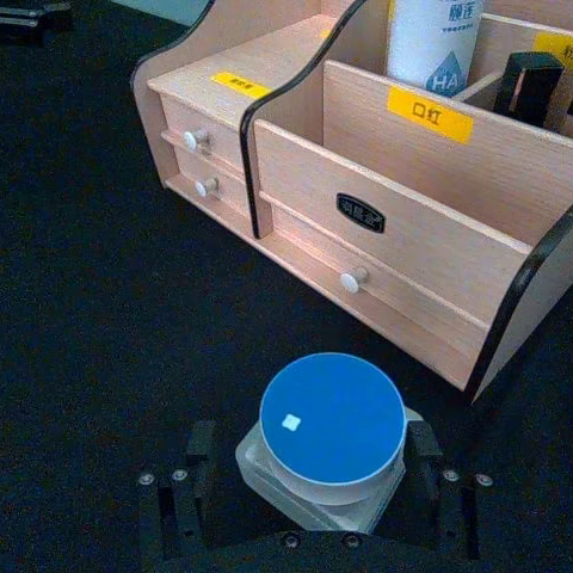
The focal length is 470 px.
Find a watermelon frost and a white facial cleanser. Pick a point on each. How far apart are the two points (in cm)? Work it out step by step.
Watermelon frost: at (331, 436), depth: about 16.3 cm
White facial cleanser: at (436, 36), depth: about 23.0 cm
Offset in the image plane: about 18.5 cm
Depth offset = 23.0 - 16.3 = 6.7 cm
Distance = sqrt(offset in the image plane^2 + depth offset^2) = sqrt(18.5^2 + 6.7^2) = 19.7 cm
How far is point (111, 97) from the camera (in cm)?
49.9
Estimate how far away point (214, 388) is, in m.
0.250
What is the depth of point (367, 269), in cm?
26.4
